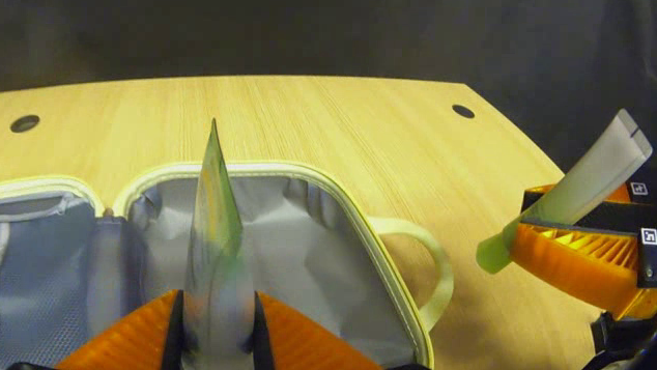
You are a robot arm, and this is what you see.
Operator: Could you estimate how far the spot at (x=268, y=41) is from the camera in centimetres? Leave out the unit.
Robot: 55.7
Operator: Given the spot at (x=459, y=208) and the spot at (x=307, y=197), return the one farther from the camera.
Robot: spot at (x=459, y=208)
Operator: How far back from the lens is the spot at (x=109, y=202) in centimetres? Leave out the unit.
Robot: 33.3
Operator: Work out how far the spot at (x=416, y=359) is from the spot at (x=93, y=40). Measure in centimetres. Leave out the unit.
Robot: 67.5
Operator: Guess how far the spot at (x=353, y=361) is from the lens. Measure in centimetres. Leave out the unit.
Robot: 9.4
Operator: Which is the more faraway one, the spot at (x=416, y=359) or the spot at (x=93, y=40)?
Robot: spot at (x=93, y=40)
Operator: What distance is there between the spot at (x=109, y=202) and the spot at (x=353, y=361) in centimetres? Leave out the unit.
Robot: 36.3
